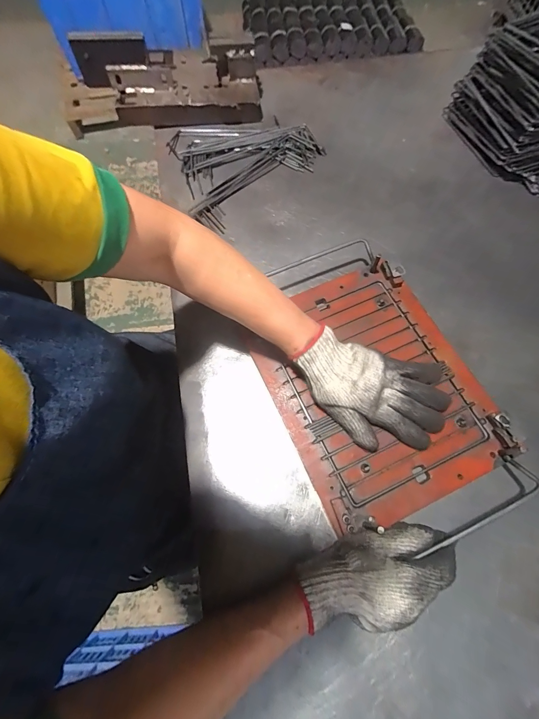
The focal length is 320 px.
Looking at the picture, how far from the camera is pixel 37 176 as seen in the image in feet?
0.677

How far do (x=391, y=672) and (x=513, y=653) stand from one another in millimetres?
119

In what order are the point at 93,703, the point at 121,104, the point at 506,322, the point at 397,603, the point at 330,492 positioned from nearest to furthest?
the point at 93,703 < the point at 397,603 < the point at 330,492 < the point at 506,322 < the point at 121,104

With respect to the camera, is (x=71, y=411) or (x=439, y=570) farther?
(x=439, y=570)

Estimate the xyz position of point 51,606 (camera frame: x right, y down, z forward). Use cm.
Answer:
(-13.1, 14.8, 19.4)

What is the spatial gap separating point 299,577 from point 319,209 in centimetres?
52.3

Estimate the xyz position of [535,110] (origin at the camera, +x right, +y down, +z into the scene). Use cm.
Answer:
(41.0, -38.4, 49.9)

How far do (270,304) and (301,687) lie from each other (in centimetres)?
37.6

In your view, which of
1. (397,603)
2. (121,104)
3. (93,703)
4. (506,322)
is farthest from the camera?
(121,104)

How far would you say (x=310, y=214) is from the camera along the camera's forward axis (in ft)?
1.775

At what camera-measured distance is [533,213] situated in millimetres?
529

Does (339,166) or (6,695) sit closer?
(6,695)

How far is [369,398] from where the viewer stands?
0.361m

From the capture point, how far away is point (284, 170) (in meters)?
0.577

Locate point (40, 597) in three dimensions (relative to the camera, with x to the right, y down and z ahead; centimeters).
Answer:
(-13.4, 13.9, 18.8)

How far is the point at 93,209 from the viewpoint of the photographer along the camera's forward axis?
0.234 meters

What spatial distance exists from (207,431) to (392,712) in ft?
1.065

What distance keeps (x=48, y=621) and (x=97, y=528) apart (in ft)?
0.178

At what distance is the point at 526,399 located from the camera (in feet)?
1.329

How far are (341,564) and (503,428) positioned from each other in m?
0.242

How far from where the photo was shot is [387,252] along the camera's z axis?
0.506m

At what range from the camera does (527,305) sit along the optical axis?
463mm

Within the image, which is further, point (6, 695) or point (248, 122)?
point (248, 122)
